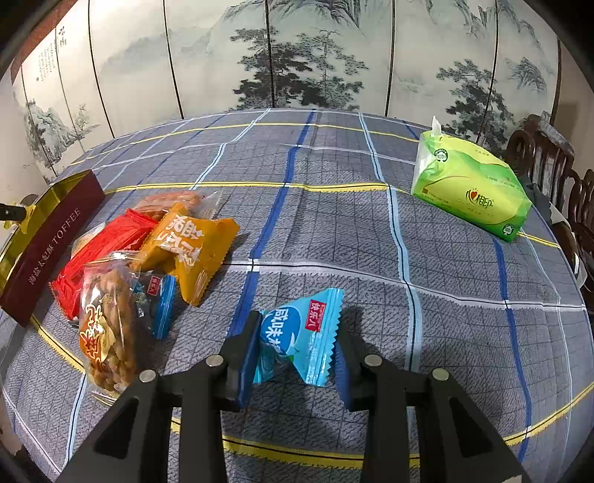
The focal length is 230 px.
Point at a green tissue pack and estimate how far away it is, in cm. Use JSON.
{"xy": [471, 190], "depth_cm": 15.8}
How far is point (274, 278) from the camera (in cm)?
14.9
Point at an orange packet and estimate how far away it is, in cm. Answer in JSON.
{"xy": [185, 253], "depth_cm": 12.9}
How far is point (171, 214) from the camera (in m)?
0.148
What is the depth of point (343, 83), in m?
0.721
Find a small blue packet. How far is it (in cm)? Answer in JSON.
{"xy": [157, 307], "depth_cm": 12.6}
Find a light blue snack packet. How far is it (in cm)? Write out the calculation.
Location: (300, 334)
Endpoints: (260, 331), (334, 340)
Apparent size = √((334 − 260)² + (340 − 331)²) = 75 px
True size ≈ 3.3 cm
Depth = focal length × true size / apparent size = 230 × 3.3 / 75 = 10.1 cm
